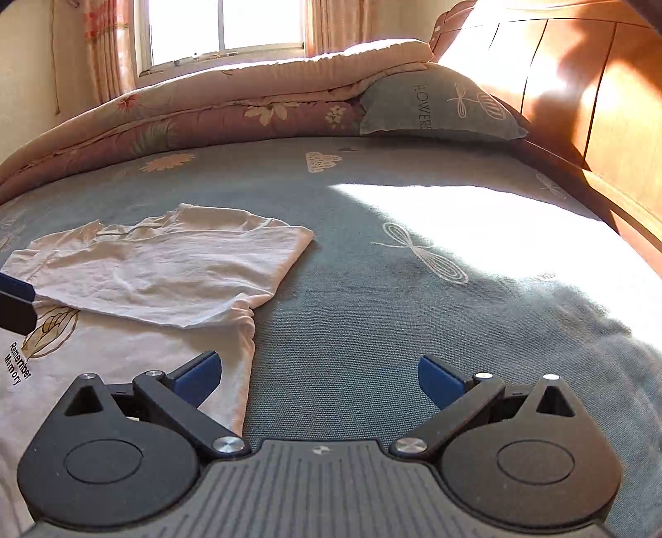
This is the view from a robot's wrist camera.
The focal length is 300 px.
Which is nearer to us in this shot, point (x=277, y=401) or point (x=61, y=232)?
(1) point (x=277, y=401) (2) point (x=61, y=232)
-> 1
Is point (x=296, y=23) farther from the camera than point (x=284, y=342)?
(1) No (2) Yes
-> 2
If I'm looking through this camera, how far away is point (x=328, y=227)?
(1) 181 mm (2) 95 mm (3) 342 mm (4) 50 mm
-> 3
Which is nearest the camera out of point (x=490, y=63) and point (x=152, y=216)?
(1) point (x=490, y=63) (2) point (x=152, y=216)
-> 2
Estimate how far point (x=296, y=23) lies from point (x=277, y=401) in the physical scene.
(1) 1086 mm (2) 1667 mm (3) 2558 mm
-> 3
